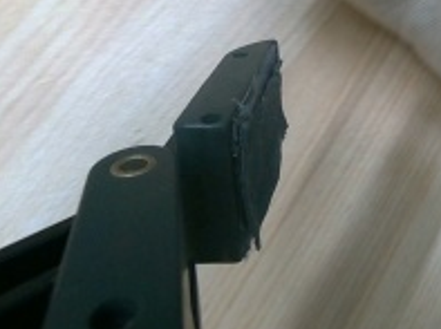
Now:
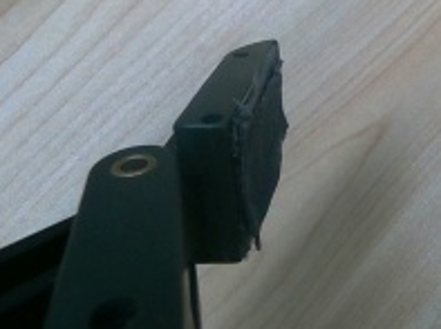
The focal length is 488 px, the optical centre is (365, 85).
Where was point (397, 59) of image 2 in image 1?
hidden
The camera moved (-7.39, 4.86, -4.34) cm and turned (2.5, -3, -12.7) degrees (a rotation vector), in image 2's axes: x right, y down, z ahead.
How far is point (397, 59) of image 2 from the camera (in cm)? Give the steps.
In image 1: hidden, so can't triangulate
Depth by eye: about 15.6 cm
